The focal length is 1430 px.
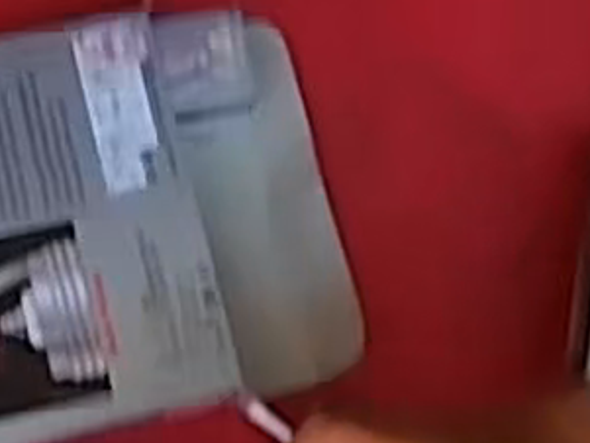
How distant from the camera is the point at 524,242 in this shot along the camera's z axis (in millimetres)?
399

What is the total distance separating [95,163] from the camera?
1.179 ft

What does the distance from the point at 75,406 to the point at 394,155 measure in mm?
118

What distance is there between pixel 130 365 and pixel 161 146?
0.06m

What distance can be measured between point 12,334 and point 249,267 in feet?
0.23

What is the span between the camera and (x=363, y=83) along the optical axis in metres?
0.41

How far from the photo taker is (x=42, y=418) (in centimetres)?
34.3

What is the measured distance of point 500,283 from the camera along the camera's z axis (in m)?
0.40

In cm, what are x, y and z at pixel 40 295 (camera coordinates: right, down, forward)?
(-6.2, 1.8, 34.8)

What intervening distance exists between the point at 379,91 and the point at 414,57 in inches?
0.55

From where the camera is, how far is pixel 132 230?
0.36m

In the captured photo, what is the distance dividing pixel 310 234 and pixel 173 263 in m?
0.04

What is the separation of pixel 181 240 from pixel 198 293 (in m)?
0.01

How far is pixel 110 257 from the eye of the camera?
0.35 meters

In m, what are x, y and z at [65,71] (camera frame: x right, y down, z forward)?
(-0.059, -0.039, 0.365)

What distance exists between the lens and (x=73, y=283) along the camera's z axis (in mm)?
350

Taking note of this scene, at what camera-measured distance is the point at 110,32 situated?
0.37 m

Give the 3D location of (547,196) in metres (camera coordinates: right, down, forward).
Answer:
(0.070, -0.007, 0.401)
